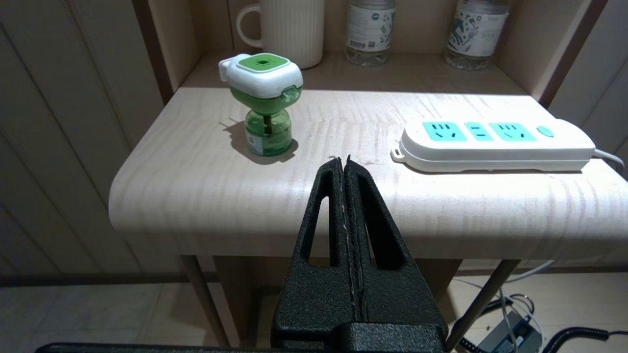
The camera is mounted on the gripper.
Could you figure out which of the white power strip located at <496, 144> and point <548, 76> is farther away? I think point <548, 76>.
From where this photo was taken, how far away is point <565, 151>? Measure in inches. That's 11.1 in.
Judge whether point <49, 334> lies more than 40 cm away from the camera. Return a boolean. True
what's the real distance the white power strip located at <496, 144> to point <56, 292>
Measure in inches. Somewhere around 52.2 in.
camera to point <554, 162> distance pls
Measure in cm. 29.0 cm, roughly.
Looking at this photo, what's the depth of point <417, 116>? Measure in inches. Close to 14.8 in.
